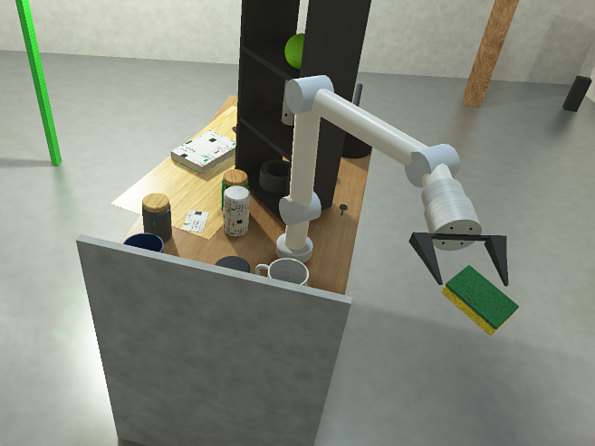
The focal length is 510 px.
Q1. Pick the nearer of the jar located at (157, 215) and the book located at (205, 152).
A1. The jar

Q2. Please give distance of the card located at (195, 221) from the book located at (205, 152).
A2. 0.31 m

Q3. Could you estimate how far the sponge located at (479, 299) is from the camera?
A3. 0.77 m

Q4. Kindly provide the distance between pixel (209, 137) and pixel (259, 153).
A4. 0.22 m

Q5. I'm trying to tell which is farther from the camera, pixel (435, 412) or the card located at (195, 221).
A5. Pixel (435, 412)

Q6. How far back from the lens is pixel (284, 185)?
A6. 1.48 m

Q7. From where this photo was taken, how far away is pixel (325, 406)?
A7. 1.76 m

